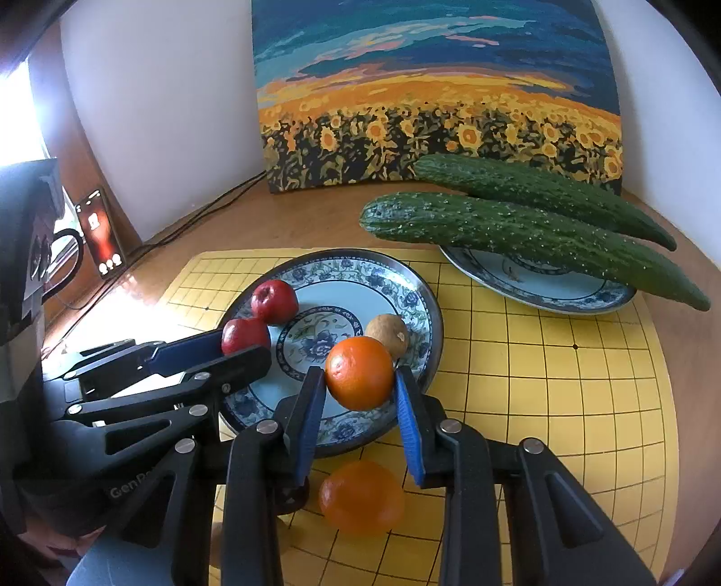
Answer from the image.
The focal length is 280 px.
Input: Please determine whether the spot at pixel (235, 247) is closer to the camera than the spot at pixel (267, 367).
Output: No
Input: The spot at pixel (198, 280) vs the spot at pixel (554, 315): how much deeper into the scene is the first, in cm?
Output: ~10.3 centimeters
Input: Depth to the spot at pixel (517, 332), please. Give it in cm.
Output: ~14.9 centimeters
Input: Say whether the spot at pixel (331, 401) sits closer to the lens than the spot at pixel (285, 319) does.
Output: Yes
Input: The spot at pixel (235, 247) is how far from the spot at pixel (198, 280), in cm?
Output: ~5.9 centimeters
